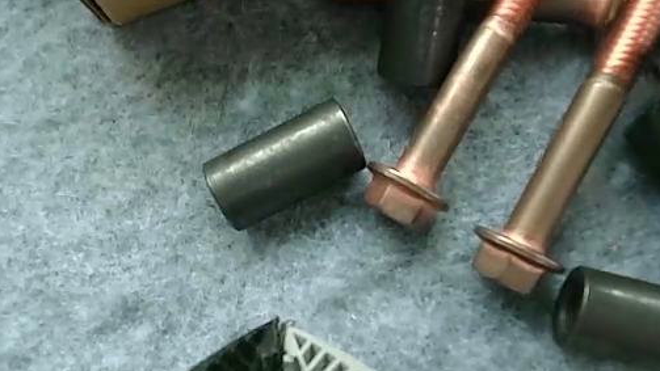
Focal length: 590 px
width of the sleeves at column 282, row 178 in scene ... 17 mm.
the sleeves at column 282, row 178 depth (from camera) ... 130 mm.
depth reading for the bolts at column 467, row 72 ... 127 mm.
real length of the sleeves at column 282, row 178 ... 34 mm.
